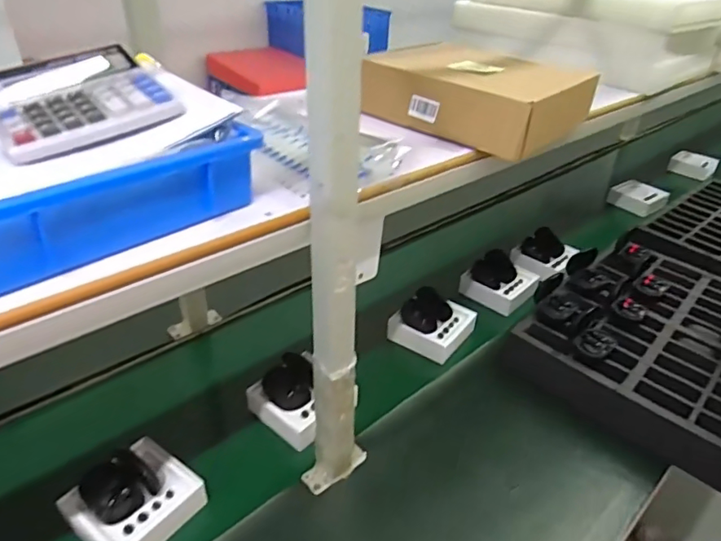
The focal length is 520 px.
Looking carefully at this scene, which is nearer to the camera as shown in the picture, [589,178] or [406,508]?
[406,508]

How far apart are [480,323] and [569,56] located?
24.32 inches

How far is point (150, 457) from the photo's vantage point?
2.661ft

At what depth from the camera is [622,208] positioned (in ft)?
5.319

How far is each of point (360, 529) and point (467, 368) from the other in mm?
336

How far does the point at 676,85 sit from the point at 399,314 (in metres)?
0.845

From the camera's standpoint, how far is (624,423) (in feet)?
2.733

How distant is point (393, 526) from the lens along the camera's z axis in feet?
2.561

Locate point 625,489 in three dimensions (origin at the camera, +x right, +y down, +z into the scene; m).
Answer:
(0.402, 0.332, 0.773)

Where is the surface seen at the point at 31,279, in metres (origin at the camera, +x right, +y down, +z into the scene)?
(-0.267, 0.007, 0.444)

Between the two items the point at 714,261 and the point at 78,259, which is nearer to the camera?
the point at 78,259

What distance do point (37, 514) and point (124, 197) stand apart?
70.2 cm

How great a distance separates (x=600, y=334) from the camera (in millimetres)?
942

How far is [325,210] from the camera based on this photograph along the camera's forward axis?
0.556 m

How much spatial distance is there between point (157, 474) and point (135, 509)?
0.053 metres

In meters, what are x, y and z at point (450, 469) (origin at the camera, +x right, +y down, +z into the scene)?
(0.150, 0.328, 0.854)

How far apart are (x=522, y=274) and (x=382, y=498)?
64.9 cm

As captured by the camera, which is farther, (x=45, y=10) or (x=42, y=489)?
(x=45, y=10)

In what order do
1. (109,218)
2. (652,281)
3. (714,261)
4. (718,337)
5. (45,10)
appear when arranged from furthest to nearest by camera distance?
(45,10) → (714,261) → (652,281) → (718,337) → (109,218)

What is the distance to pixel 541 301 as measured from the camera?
1001mm

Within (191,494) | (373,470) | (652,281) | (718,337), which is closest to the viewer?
(191,494)

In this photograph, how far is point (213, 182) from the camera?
51.8 centimetres

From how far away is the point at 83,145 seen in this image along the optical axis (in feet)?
1.620
